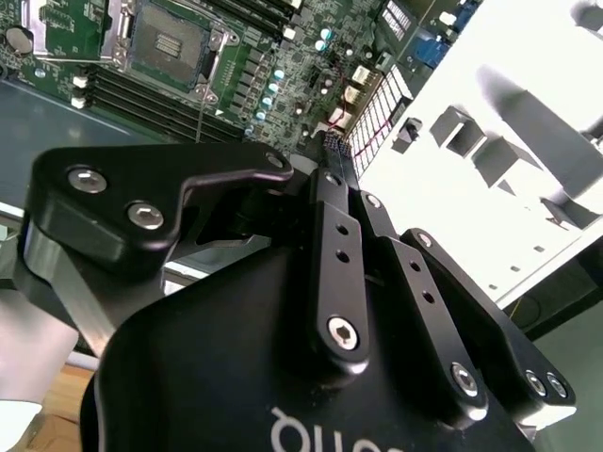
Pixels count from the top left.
1. Which has more distance from the camera: pixel (187, 233) or pixel (433, 234)?
Pixel (433, 234) is the more distant one.
2. which is deeper pixel (64, 389) or pixel (449, 113)
Farther: pixel (64, 389)
3. Where along the depth axis is pixel (65, 223), counting from the camera? Roughly is fine.
About 3 in from the camera.
4. depth of pixel (578, 160)
Roughly is fine.
It's about 10 in away.
5. At what distance from the camera does pixel (252, 190) appear? Roughly is fine.
Looks like 4 in.
6. If I drew a straight line from pixel (252, 190) to pixel (433, 234), how long would it be? Roughly is fine.
About 15 in.
